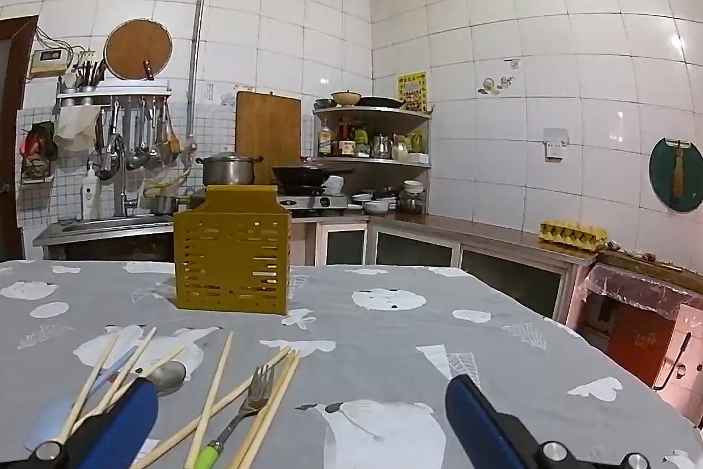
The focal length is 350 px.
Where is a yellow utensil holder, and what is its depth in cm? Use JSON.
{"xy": [234, 242], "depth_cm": 43.6}
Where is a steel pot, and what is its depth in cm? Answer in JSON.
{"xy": [220, 167], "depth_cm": 149.2}
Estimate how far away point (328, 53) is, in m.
2.044
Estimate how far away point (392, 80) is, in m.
2.148
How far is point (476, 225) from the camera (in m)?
1.605
